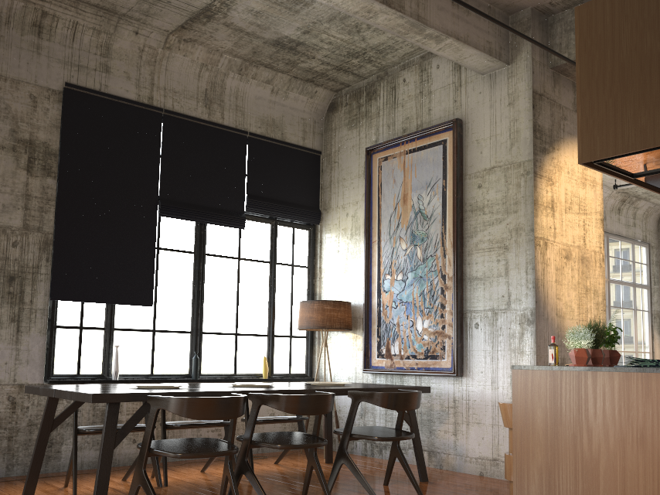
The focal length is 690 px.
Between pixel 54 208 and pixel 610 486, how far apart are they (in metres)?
6.48

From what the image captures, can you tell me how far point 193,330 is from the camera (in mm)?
8872

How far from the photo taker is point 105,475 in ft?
16.7

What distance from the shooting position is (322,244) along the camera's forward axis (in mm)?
10265

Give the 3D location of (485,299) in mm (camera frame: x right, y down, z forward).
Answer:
(1792, 600, 7806)

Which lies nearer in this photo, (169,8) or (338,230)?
(169,8)

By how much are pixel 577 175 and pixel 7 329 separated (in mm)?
6660

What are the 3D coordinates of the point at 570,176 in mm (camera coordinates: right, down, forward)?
(2834, -832, 8021)

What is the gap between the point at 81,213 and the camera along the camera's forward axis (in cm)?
807

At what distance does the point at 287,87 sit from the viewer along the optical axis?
32.9ft

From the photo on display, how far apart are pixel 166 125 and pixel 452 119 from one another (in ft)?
11.9

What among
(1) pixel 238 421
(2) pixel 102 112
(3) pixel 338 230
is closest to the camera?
(2) pixel 102 112

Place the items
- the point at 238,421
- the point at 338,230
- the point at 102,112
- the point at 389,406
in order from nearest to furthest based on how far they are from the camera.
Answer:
the point at 389,406, the point at 102,112, the point at 238,421, the point at 338,230

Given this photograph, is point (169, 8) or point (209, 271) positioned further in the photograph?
point (209, 271)

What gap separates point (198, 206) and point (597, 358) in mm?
5839

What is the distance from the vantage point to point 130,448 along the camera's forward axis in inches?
318

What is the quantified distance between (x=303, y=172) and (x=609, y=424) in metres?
7.07

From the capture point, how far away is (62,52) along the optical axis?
8147mm

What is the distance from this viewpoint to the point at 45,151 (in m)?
7.88

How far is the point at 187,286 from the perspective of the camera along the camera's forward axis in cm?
891

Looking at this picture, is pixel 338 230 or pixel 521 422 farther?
pixel 338 230

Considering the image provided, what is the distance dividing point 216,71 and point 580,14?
5950 mm

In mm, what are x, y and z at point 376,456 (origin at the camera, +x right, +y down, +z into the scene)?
(613, 2744, 8853)
